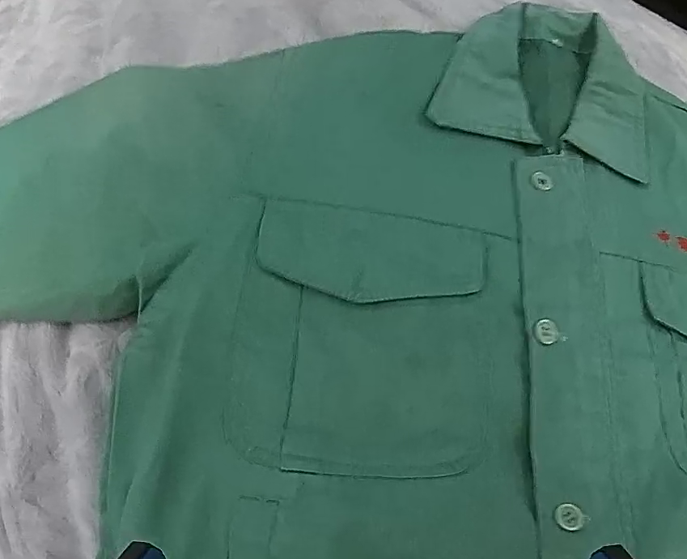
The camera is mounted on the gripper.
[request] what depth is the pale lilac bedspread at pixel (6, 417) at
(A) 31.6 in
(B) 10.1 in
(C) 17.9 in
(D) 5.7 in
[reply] (B) 10.1 in
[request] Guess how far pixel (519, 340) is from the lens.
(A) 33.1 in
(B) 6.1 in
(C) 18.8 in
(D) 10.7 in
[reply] (D) 10.7 in
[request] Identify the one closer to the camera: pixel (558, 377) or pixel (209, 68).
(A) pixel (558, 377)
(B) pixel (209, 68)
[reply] (A) pixel (558, 377)
